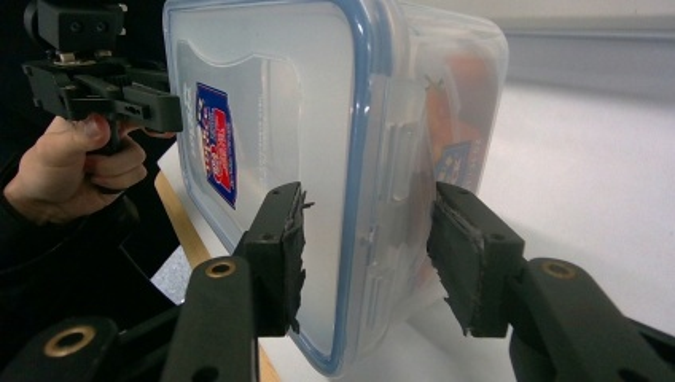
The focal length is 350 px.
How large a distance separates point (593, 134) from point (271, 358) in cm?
21.8

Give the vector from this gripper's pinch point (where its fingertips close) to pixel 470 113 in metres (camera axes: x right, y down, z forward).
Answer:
(0.037, -0.033, 0.005)

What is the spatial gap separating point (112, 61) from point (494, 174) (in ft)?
0.922

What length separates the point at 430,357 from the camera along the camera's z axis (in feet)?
0.532

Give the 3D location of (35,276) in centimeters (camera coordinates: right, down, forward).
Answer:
(-28.2, 8.0, 32.2)

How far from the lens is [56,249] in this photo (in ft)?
1.076

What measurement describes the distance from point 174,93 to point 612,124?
0.263m

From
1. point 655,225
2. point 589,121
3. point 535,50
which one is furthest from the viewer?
point 535,50

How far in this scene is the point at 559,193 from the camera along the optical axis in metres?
0.169

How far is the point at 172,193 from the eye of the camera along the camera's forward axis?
40.6cm

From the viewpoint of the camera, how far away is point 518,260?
7.3 cm

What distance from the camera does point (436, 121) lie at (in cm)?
10.0

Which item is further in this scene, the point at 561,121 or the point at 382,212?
the point at 561,121

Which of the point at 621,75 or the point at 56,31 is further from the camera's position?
the point at 56,31

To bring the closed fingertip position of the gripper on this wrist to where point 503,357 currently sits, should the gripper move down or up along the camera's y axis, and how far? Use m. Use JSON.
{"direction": "down", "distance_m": 0.065}

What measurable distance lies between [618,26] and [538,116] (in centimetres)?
6.2

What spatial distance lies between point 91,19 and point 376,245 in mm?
277

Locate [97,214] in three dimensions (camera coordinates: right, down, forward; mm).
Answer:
(-245, 24, 352)

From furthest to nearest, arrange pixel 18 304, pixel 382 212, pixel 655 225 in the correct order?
pixel 18 304 → pixel 655 225 → pixel 382 212

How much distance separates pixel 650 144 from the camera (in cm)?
15.9

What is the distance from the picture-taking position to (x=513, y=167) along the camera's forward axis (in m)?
0.189

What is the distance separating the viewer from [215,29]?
179mm

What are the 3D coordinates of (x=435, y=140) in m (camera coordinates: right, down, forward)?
(0.030, -0.015, 0.104)

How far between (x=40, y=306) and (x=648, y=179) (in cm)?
48.4

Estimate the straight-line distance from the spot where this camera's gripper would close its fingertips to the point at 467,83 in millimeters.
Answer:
51

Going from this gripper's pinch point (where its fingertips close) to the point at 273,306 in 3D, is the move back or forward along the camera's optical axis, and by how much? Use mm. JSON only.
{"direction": "back", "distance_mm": 37}

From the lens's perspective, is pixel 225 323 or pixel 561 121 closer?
pixel 225 323
